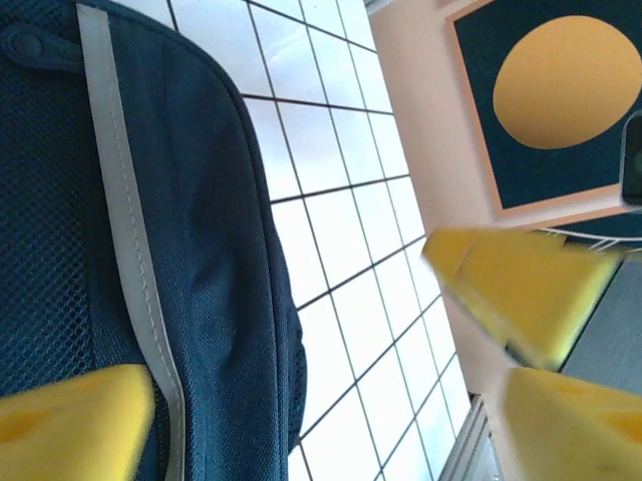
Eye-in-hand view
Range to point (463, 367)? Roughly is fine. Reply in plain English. It's roughly 68 cm from the lens.
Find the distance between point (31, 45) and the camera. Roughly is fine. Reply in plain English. That's 18 cm.
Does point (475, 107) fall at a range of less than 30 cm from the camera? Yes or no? no
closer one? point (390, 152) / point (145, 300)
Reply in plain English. Closer: point (145, 300)
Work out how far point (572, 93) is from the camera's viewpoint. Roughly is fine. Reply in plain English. Maybe 55 cm.
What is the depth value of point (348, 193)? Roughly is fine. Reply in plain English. The depth is 47 cm.
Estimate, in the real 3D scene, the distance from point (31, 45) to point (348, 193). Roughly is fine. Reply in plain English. About 34 cm, straight-line.
